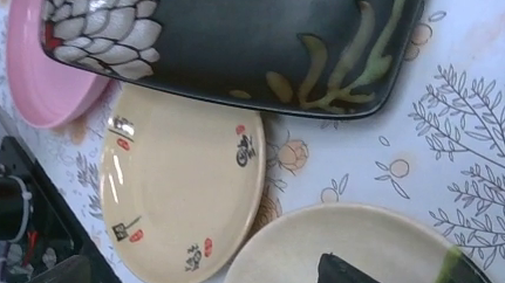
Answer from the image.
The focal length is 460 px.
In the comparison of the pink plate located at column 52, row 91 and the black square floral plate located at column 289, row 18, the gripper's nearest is the black square floral plate.
